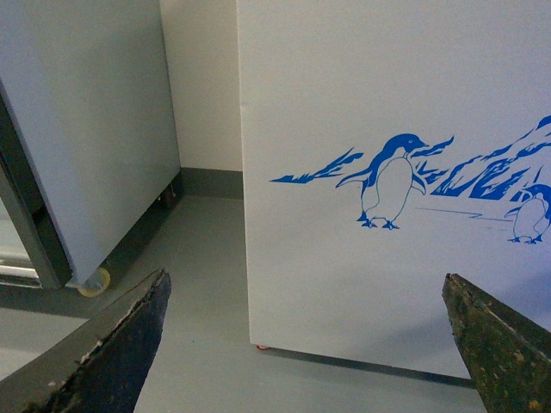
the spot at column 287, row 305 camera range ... 0.52 meters
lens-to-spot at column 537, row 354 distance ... 0.07 meters
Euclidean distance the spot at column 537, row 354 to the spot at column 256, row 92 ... 0.34 meters
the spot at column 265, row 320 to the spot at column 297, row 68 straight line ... 0.39 meters
